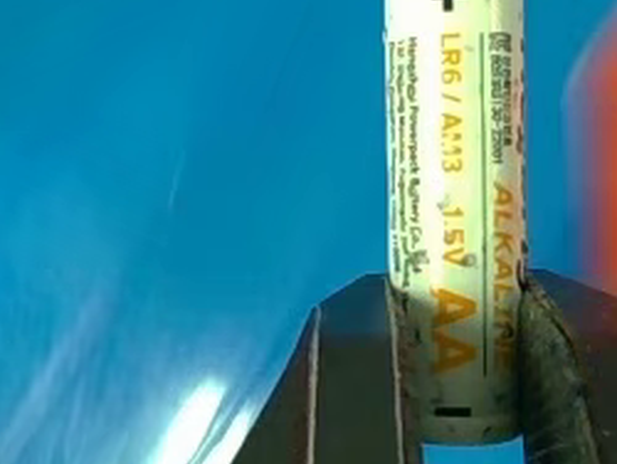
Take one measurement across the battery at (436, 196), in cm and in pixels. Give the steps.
True size ≈ 1.2 cm
Edges: (390, 197), (523, 195)
Size in pixels = √((523 - 390)² + (197 - 195)²) = 133 px
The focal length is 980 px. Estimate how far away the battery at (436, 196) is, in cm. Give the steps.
Distance from the camera = focal length × true size / size in pixels = 980 × 1.2 / 133 = 8.8 cm
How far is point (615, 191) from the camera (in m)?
0.130
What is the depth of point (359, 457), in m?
0.068
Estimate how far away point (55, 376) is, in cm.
15.5
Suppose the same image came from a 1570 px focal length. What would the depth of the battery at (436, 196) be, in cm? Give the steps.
Distance from the camera = focal length × true size / size in pixels = 1570 × 1.2 / 133 = 14.2 cm
